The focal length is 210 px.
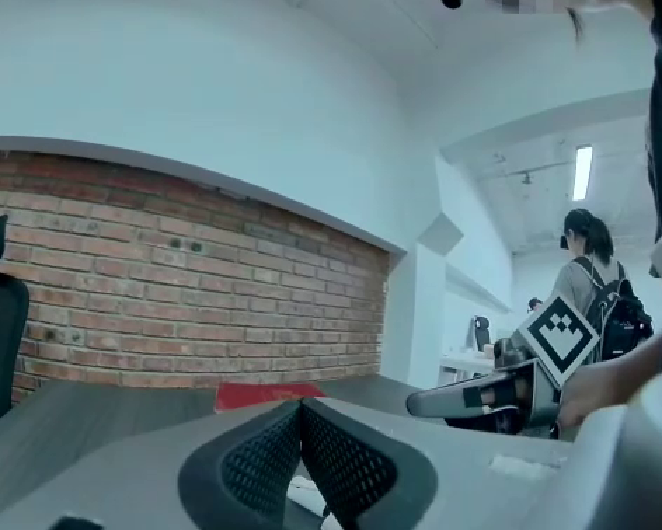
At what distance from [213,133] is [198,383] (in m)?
0.896

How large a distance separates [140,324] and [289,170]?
0.779 metres

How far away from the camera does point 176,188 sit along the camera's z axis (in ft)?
2.102

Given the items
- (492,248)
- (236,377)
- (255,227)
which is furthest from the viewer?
(492,248)

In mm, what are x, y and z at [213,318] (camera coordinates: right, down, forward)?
(-419, 190, 674)

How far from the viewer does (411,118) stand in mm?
1593

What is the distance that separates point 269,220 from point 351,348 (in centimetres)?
77.5

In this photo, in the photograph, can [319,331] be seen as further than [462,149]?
No

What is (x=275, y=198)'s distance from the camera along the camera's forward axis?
0.785 metres

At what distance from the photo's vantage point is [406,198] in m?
1.349

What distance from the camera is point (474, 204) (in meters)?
2.512

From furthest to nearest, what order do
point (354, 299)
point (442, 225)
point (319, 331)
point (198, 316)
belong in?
point (442, 225), point (354, 299), point (319, 331), point (198, 316)

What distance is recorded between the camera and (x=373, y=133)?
4.002ft

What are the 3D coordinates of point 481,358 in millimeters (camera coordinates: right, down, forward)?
(1372, 788, 1617)

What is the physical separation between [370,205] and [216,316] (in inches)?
35.12

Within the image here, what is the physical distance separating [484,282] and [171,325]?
303.1 cm

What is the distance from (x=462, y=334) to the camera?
2179 mm

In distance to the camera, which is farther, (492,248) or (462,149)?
(492,248)

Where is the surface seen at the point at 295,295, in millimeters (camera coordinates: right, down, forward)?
(-156, 132, 912)

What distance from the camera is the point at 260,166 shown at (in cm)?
72.2

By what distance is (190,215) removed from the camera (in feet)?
2.189

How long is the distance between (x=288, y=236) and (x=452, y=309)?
1.885m

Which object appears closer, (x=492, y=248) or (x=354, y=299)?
(x=354, y=299)
